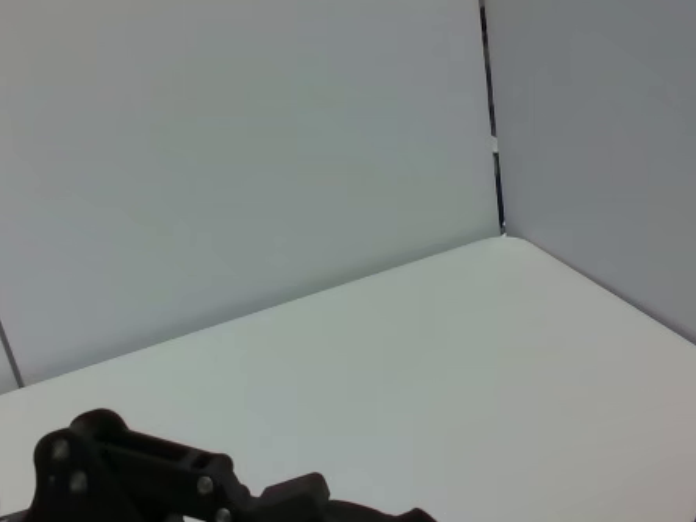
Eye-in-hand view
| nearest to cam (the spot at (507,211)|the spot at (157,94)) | spot at (157,94) |
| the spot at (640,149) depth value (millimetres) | 583 |
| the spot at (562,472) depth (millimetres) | 500 |
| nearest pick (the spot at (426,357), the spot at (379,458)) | spot at (379,458) |
